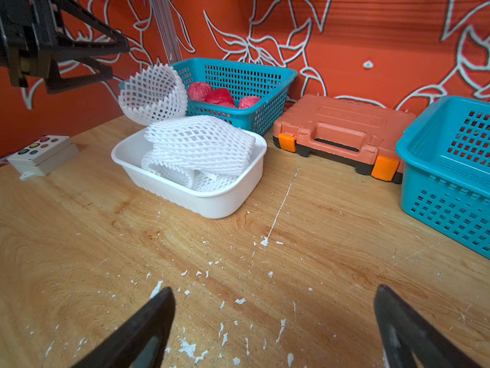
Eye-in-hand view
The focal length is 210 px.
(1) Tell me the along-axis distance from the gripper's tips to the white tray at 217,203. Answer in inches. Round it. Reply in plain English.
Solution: Ignoring sideways offset, the white tray at 217,203 is ahead of the fingertips along the gripper's axis by 7 in.
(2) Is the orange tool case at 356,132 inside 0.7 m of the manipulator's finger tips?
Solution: Yes.
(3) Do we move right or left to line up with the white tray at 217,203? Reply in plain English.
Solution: In the photo, the white tray at 217,203 is found to the left of the gripper.
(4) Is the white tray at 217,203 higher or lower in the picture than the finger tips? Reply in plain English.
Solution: In the picture, the white tray at 217,203 appears higher than the finger tips.
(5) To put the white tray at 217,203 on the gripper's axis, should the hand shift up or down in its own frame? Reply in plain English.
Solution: In the end effector's frame, pointing straight at the white tray at 217,203 requires the gripper to move down.
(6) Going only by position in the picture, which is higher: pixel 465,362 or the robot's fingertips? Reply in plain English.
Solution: The robot's fingertips are higher in the picture.
